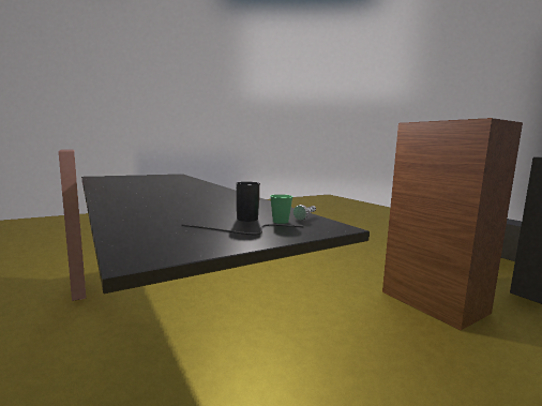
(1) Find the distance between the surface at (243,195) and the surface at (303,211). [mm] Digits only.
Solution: 193
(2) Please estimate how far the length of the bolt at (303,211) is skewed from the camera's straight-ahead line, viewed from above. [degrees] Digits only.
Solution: 36
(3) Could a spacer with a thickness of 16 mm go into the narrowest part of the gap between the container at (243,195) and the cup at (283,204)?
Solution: yes
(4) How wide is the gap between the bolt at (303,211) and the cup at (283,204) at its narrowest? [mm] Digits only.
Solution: 26
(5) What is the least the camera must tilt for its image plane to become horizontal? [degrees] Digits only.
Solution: 80
